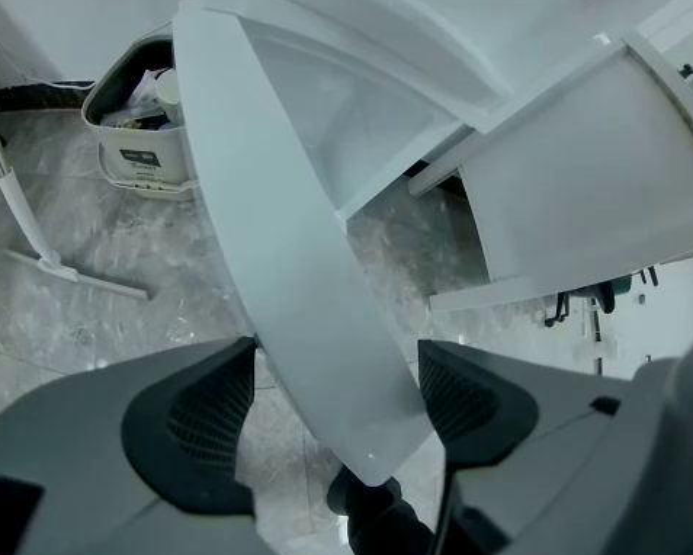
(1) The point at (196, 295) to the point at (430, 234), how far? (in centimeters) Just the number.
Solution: 71.2
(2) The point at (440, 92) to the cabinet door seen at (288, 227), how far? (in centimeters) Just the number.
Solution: 19.3
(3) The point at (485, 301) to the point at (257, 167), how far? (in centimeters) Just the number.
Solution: 60.3
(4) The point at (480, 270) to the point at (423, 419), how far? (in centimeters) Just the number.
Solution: 93.9
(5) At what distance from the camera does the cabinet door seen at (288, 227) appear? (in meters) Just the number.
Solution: 0.075
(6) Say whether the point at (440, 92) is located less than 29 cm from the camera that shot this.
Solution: yes
